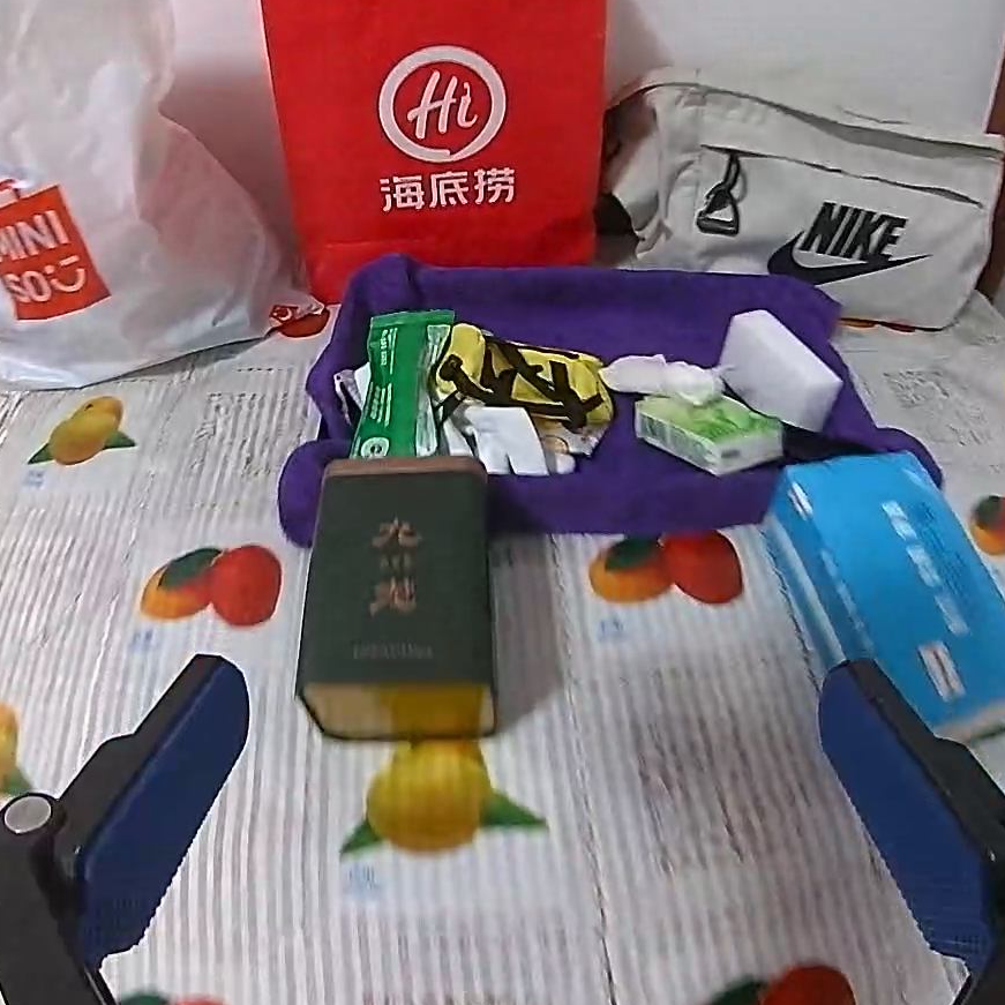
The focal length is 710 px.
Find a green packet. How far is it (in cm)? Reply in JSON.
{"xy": [402, 342], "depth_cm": 42.3}
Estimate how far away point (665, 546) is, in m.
0.382
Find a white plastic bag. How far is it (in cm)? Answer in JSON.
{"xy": [99, 242], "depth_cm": 36.0}
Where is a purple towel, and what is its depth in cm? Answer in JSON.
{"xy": [632, 487], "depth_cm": 36.6}
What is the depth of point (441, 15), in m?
0.386
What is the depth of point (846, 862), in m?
0.257
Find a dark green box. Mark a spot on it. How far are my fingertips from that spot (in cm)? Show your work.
Where the fingertips would meet: at (532, 648), depth ≈ 13.1 cm
Dark green box: at (395, 659), depth ≈ 26.3 cm
Forward = object depth − fingertip depth = 26.3 − 13.1 = 13.2 cm
Right of the fingertips ≈ -5.3 cm
Down from the fingertips ≈ 4.1 cm
Distance = √(forward² + right² + down²) = √(13.2² + (-5.3)² + 4.1²) = 14.8 cm
